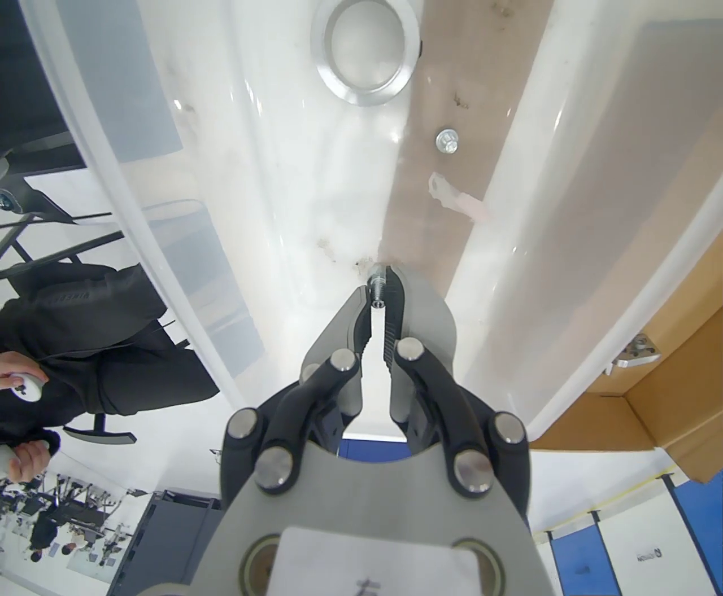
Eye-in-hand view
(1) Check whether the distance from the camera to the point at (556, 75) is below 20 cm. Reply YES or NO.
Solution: YES
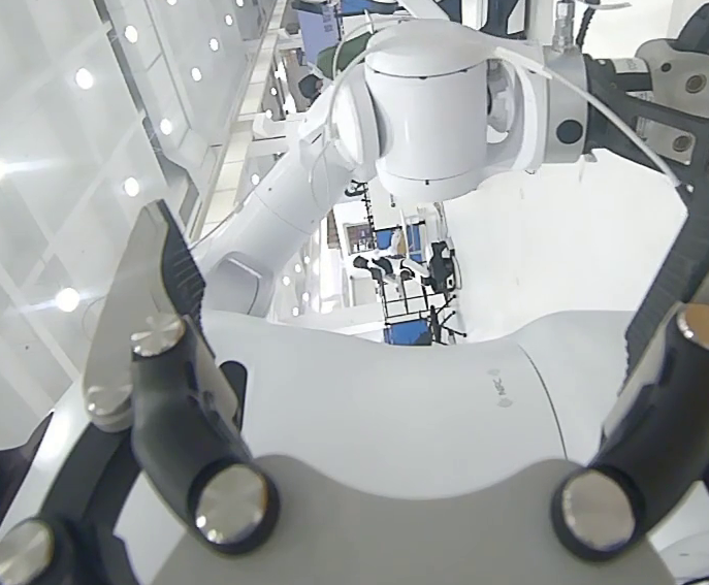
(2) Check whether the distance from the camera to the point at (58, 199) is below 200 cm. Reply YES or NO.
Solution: NO
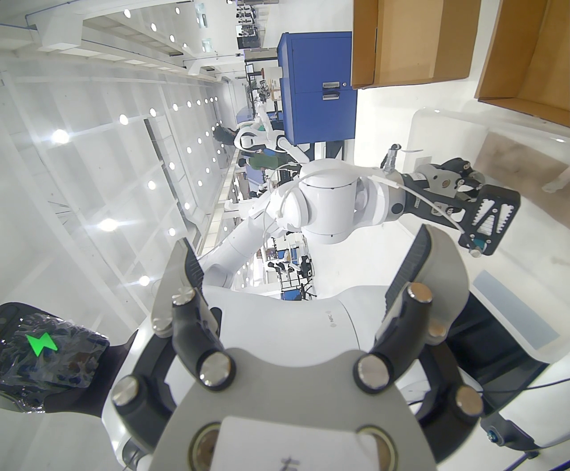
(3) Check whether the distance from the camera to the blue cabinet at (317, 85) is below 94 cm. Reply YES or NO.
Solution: NO
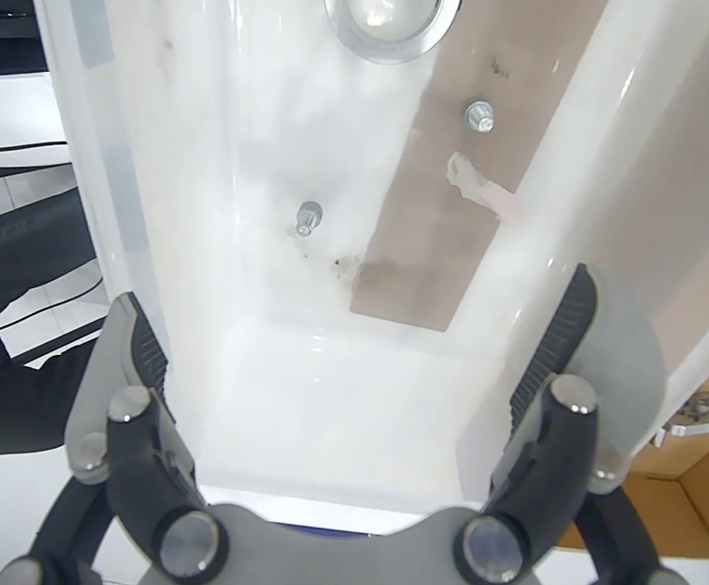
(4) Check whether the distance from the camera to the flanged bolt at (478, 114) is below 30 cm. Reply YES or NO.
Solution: YES
